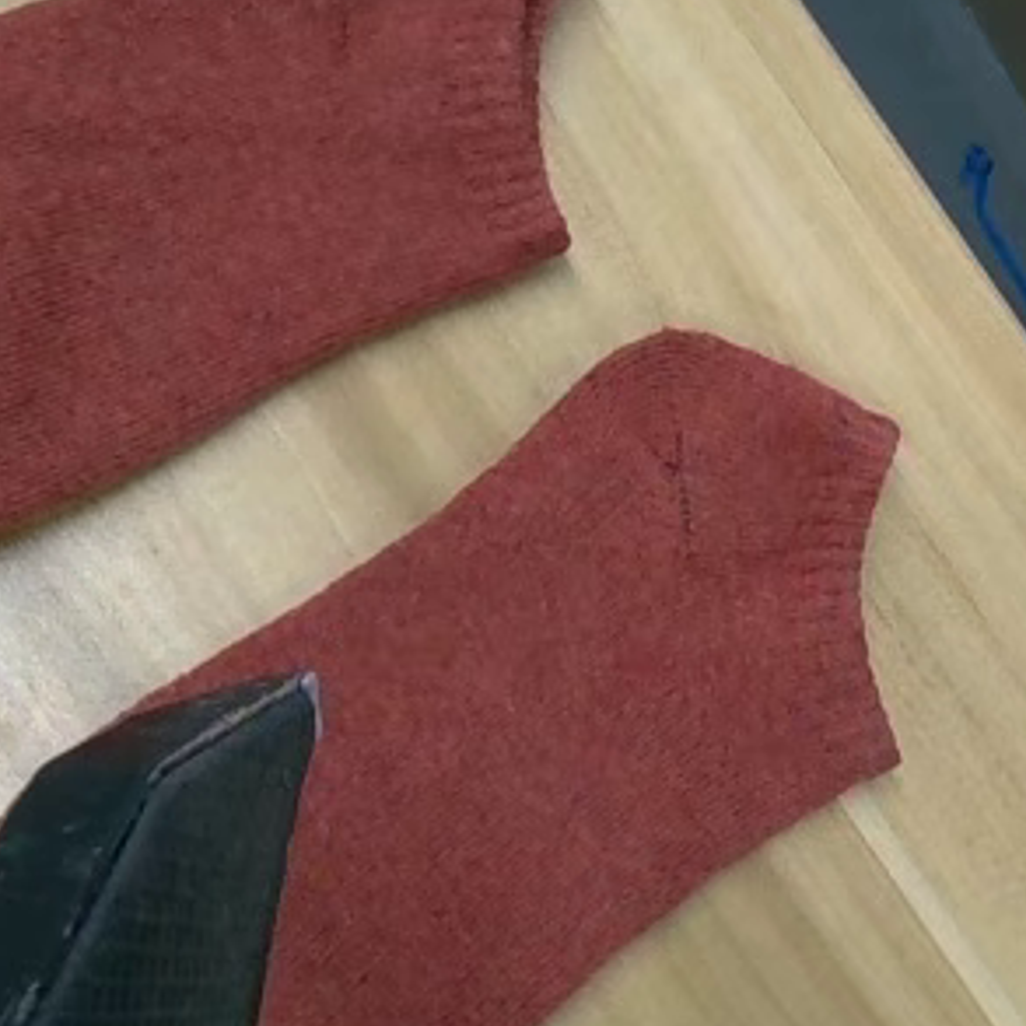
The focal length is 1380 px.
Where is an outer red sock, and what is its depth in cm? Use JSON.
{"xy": [558, 723], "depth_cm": 22.7}
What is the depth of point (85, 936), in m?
0.065
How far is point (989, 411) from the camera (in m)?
0.277
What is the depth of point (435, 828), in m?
0.216
